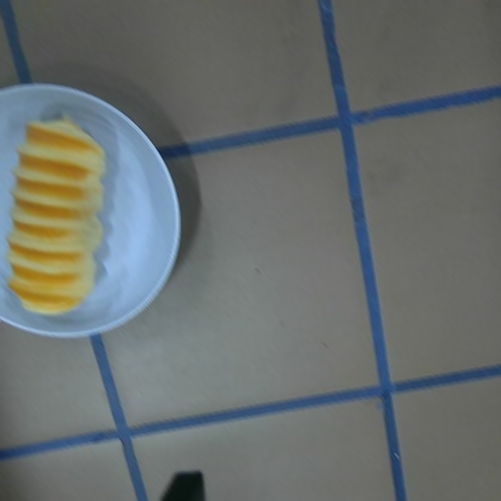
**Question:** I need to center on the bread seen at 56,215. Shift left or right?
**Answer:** left

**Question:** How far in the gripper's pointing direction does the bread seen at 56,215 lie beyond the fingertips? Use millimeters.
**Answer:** 268

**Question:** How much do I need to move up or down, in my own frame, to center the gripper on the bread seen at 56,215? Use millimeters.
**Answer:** up by 80

